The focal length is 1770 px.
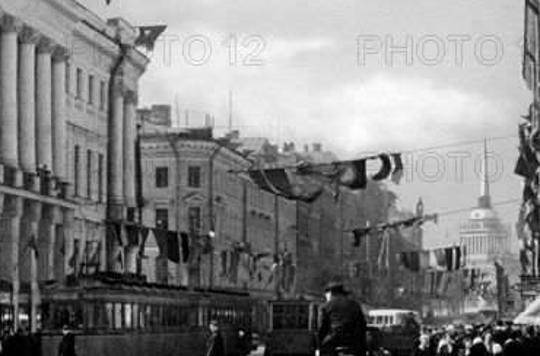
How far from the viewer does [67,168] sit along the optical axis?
78003 millimetres

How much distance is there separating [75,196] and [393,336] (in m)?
20.7

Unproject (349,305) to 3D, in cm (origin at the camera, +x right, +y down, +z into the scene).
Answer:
(87, 140, 1943)

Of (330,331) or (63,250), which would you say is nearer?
(330,331)

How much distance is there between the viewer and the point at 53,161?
245 feet

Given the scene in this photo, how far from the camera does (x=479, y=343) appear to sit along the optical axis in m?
26.8

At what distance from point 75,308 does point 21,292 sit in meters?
27.3

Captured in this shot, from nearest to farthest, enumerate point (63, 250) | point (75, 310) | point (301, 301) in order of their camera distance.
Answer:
1. point (75, 310)
2. point (301, 301)
3. point (63, 250)

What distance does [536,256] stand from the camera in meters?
67.8

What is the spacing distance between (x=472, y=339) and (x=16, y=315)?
40.4m

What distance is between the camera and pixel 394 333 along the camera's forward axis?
63462mm

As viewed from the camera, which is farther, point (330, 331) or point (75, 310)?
point (75, 310)

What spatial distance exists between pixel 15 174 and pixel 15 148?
1233mm

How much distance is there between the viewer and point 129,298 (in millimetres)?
43774

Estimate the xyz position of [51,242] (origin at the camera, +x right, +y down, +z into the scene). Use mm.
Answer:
(-9078, 2702, 73574)

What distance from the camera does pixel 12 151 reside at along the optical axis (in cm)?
6766

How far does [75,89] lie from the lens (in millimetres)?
79623

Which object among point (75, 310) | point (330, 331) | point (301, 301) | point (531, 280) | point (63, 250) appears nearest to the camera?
point (330, 331)

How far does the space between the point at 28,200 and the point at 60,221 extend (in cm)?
550

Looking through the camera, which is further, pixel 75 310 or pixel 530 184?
pixel 530 184

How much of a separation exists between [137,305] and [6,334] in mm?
14205

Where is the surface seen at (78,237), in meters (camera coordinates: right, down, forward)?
(-8.52, 2.62, 78.54)

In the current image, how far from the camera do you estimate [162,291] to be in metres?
48.0
